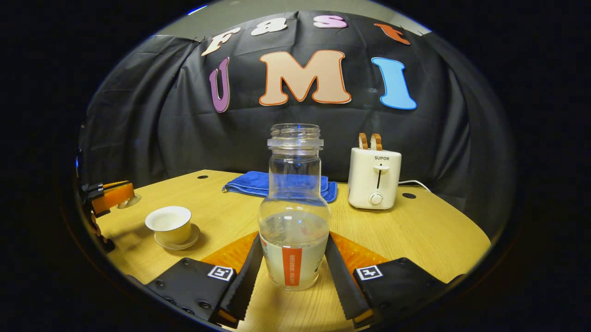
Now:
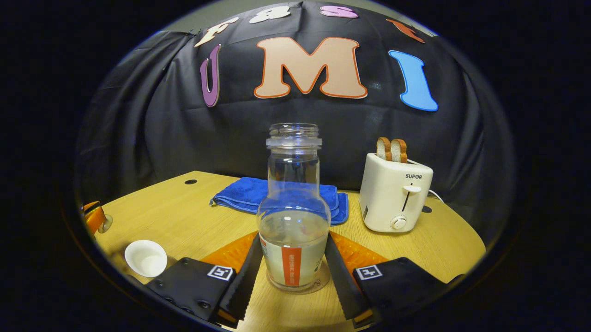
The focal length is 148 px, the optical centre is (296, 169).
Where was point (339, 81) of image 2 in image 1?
[327, 89]
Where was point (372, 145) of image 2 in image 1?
[356, 141]
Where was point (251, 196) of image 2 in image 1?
[257, 183]
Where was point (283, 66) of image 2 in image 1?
[282, 78]
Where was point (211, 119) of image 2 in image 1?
[220, 123]
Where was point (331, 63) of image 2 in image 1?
[321, 75]
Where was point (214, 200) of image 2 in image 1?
[226, 187]
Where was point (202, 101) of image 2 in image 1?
[213, 107]
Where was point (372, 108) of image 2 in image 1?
[356, 110]
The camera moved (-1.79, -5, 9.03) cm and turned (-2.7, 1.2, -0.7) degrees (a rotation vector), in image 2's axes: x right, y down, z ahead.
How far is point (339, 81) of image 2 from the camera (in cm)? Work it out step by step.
In image 1: (327, 89)
Lens distortion: too large to triangulate
Depth ≈ 34.4 cm
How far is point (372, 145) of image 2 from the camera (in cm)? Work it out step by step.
In image 1: (356, 141)
Lens distortion: too large to triangulate
Depth ≈ 39.1 cm
